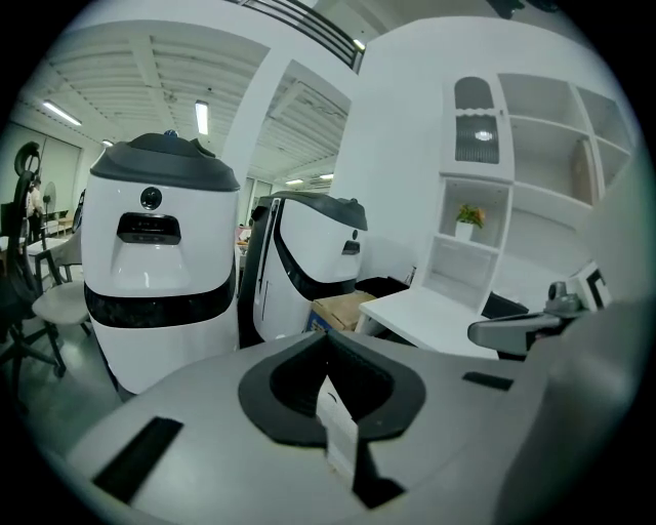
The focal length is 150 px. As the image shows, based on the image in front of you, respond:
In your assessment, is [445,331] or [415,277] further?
[415,277]

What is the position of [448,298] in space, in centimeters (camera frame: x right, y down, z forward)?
(52.8, 17.9, 55.1)

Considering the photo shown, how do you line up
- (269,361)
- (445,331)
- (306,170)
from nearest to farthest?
(269,361), (445,331), (306,170)

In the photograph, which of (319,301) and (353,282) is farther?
(353,282)

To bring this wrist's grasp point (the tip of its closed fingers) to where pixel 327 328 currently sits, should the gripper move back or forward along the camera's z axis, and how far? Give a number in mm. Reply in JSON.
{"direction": "forward", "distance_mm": 319}

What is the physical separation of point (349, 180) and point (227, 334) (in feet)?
4.396

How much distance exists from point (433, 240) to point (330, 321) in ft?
1.667

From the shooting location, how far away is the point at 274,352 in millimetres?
75

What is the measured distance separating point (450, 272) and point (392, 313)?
56.5cm

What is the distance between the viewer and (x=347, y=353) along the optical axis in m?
0.080

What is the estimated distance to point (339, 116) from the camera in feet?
5.850

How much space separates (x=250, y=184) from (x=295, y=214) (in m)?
4.767

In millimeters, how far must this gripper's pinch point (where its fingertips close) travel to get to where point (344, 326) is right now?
318

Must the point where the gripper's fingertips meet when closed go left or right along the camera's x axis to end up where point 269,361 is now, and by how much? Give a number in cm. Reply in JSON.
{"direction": "left", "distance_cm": 3.6}

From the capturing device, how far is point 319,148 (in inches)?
114.25

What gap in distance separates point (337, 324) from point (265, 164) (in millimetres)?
5223

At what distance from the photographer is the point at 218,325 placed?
43.4 cm

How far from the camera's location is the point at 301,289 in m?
0.669

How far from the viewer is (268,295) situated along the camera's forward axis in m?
0.743

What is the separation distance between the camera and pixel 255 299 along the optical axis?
2.675 ft

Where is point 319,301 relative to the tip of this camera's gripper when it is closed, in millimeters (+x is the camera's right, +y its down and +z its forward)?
(-30, 90, 376)

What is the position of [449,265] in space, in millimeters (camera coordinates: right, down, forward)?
(632, 39, 666)

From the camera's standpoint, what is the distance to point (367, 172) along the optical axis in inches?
43.07

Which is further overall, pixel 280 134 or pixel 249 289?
pixel 280 134

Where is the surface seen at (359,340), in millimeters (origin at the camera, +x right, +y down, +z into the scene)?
(21, 52, 89)

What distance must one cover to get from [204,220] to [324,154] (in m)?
3.644

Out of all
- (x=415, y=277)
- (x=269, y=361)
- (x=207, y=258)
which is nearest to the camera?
(x=269, y=361)
